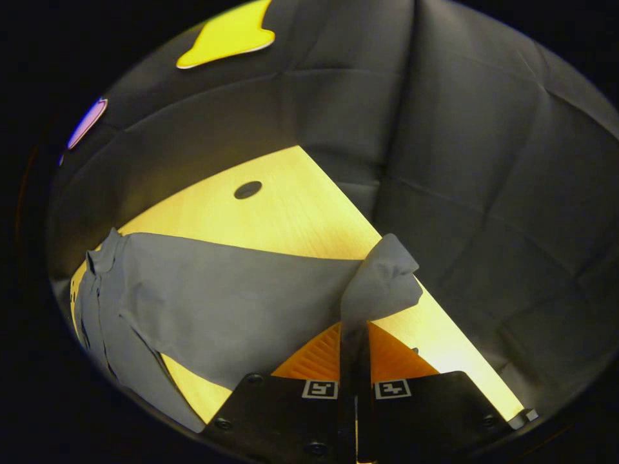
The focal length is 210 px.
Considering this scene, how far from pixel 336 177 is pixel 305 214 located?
26.7 centimetres

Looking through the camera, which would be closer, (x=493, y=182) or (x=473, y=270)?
(x=493, y=182)

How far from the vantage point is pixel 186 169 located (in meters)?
0.37

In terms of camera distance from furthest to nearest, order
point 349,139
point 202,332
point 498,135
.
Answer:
1. point 349,139
2. point 498,135
3. point 202,332

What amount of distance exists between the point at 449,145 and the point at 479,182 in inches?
4.20

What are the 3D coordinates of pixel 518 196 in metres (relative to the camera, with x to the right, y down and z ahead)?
(0.404, -0.088, 0.247)

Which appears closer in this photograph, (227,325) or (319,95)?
(227,325)

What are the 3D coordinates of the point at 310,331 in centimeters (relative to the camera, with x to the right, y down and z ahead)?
(-0.3, 9.2, 15.3)

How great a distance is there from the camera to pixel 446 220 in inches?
15.38

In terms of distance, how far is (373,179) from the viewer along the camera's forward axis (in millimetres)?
504

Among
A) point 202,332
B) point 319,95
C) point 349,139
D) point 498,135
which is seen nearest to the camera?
point 202,332

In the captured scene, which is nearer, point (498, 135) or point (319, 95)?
point (498, 135)

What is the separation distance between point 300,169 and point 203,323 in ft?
1.02

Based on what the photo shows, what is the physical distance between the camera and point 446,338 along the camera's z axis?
134 mm

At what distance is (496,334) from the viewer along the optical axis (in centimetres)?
31.9

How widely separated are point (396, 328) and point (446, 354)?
0.06 m

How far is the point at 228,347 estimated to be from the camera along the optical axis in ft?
0.47

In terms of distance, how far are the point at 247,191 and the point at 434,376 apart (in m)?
0.36

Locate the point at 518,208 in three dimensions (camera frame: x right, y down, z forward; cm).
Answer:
(41.0, -6.0, 25.4)

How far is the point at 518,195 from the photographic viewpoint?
0.25 metres

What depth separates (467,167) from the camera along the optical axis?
1.015 ft

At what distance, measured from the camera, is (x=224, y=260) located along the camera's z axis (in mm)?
219

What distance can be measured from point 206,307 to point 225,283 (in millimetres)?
36
